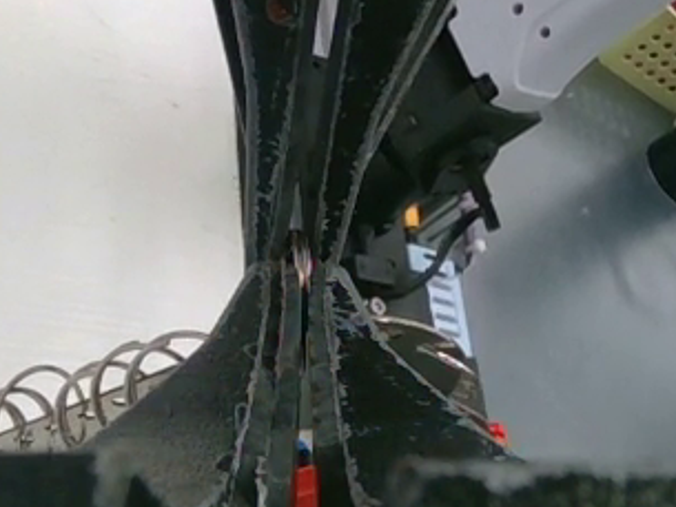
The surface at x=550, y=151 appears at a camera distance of 76.1 centimetres.
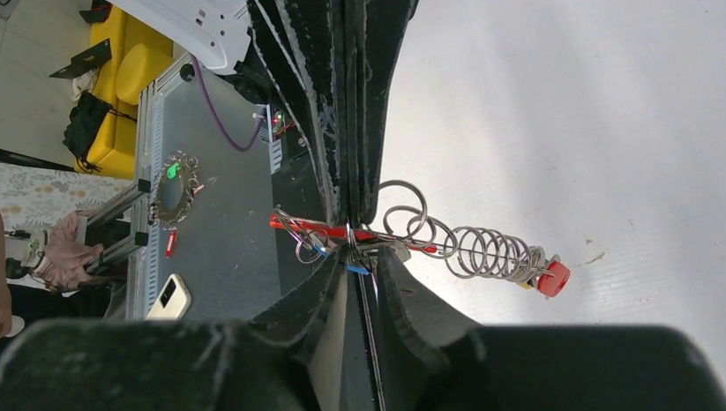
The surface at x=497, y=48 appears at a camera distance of 44.1 centimetres.
